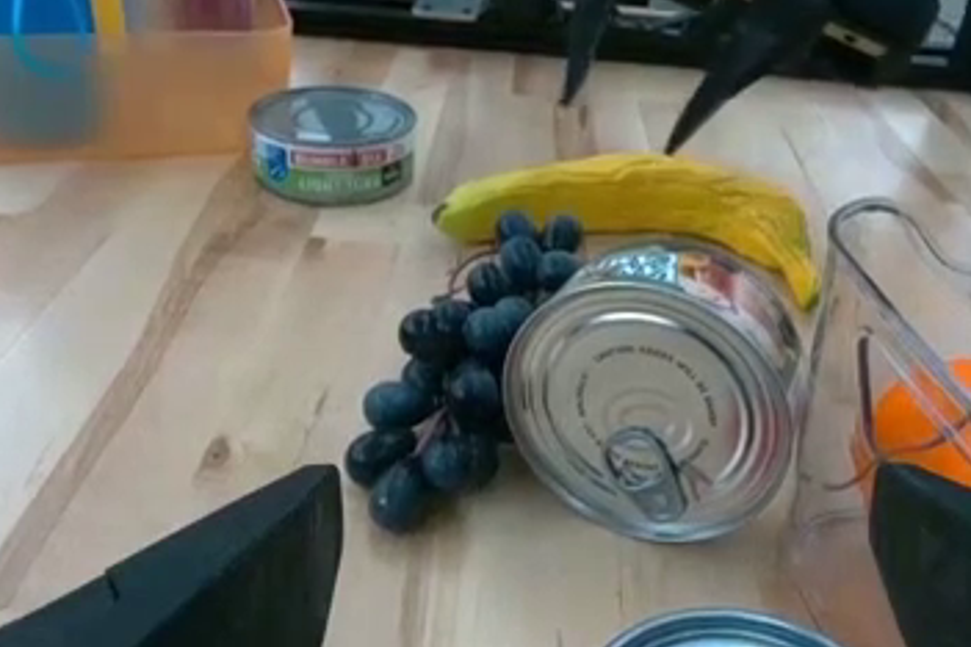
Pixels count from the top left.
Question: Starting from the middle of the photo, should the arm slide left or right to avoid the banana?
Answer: left

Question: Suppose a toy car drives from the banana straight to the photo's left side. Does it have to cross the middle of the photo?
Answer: yes

